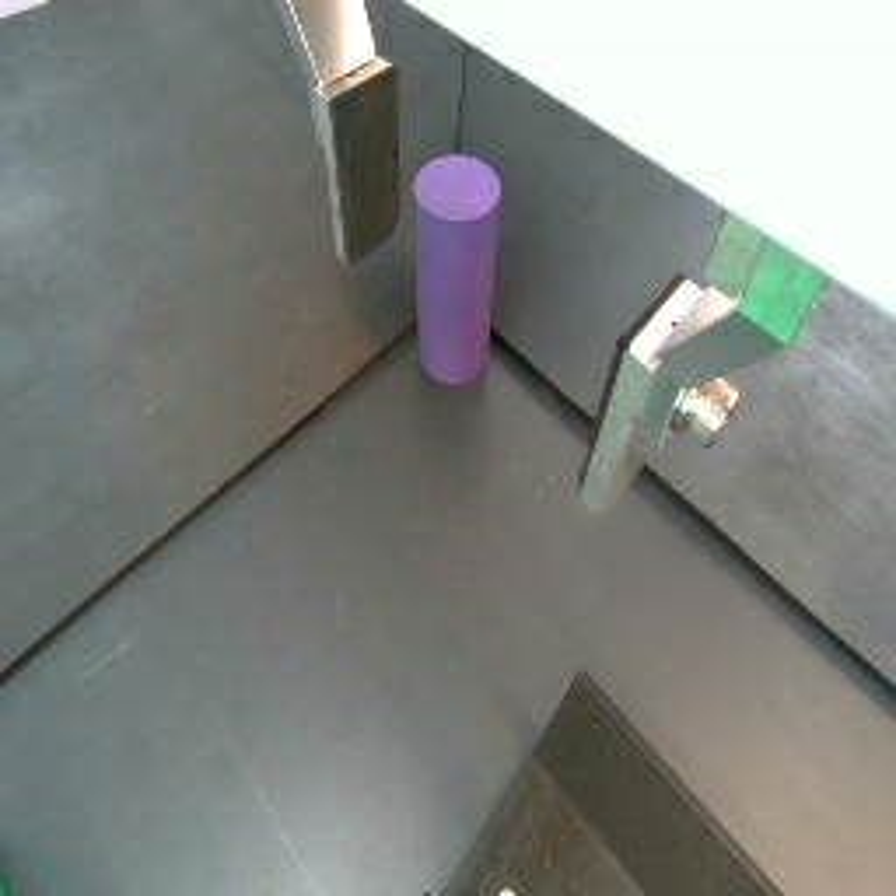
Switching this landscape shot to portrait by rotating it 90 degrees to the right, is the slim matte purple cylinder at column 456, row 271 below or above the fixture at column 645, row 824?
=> above
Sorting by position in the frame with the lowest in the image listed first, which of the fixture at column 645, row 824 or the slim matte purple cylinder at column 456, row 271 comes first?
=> the fixture
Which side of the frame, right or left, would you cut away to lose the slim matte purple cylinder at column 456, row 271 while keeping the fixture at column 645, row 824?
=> left
